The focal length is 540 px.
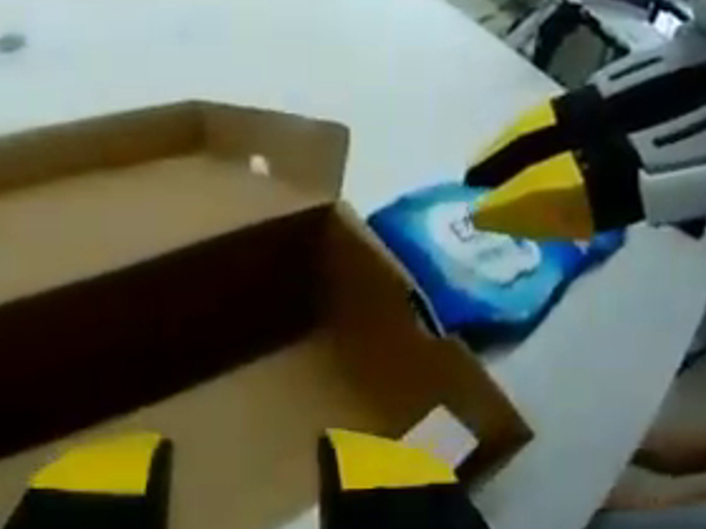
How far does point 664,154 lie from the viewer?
152mm

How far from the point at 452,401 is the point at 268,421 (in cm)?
9.6

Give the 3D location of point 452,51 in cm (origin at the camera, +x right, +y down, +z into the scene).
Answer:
(14.5, -28.4, 67.9)

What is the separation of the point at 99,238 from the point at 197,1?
0.449 m

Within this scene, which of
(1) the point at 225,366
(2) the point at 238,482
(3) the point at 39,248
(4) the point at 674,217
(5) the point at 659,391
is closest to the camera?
(4) the point at 674,217

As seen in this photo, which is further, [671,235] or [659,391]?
[671,235]

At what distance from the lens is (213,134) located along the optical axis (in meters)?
0.352

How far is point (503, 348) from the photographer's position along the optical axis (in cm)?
36.7

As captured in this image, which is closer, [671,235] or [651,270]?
[651,270]

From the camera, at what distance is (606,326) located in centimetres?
42.4

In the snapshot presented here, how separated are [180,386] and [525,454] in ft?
0.714

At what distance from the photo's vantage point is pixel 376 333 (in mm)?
274

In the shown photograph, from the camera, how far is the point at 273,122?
0.308 m

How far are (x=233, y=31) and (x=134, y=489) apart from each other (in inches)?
21.19

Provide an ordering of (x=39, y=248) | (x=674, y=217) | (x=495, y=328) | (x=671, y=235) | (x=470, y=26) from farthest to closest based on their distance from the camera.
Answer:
(x=470, y=26), (x=671, y=235), (x=495, y=328), (x=39, y=248), (x=674, y=217)

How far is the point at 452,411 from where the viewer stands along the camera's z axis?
9.81 inches

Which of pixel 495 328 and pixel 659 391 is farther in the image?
pixel 659 391

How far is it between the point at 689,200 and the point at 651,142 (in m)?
0.024

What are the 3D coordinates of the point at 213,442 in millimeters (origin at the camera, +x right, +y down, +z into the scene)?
(-67, 92, 253)

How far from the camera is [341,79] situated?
1.732 ft

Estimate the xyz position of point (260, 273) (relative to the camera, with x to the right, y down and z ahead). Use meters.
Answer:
(-0.046, 0.005, 0.265)

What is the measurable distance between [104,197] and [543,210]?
23.2 centimetres

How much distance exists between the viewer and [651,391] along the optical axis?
1.291ft
